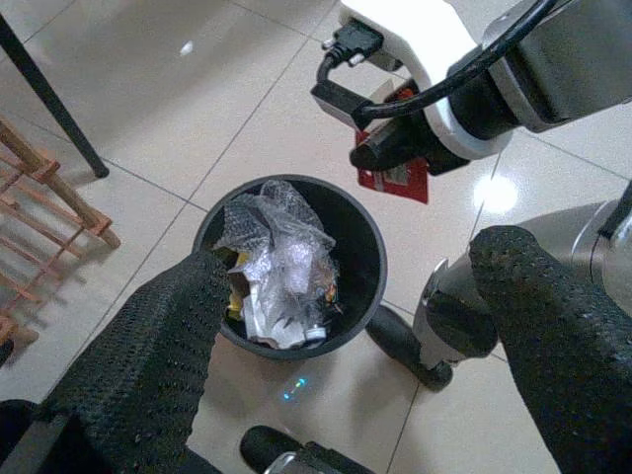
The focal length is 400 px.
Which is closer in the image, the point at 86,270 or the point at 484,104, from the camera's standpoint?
the point at 484,104

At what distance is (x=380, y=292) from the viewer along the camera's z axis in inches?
20.76

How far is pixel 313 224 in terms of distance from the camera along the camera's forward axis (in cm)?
59.8

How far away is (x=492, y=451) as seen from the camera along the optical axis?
681 mm

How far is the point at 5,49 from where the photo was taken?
0.528 metres

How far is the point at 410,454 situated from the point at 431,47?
66.8 cm

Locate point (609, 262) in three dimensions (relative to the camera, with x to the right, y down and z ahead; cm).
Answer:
(17.8, 1.7, 24.4)

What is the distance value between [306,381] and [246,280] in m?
0.229

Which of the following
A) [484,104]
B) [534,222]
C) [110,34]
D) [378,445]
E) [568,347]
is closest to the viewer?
[568,347]

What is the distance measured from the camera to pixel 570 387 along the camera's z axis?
0.215ft

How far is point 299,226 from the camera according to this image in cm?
57.5

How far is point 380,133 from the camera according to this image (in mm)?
223

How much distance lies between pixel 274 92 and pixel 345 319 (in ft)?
1.900

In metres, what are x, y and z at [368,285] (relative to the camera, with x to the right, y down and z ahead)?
(0.069, 0.073, 0.568)

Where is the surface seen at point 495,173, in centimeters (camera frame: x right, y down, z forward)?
(39.9, -13.9, 90.7)

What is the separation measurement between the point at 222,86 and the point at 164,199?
0.310 metres

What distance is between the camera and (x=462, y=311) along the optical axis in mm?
405

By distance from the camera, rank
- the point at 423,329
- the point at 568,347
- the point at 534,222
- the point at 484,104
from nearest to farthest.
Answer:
the point at 568,347 < the point at 484,104 < the point at 534,222 < the point at 423,329

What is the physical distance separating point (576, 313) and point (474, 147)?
0.156 metres

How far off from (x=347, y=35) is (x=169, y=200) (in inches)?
26.91

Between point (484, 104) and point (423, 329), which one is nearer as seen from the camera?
point (484, 104)

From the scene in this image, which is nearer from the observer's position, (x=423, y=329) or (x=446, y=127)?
(x=446, y=127)

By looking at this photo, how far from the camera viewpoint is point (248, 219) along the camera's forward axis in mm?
554
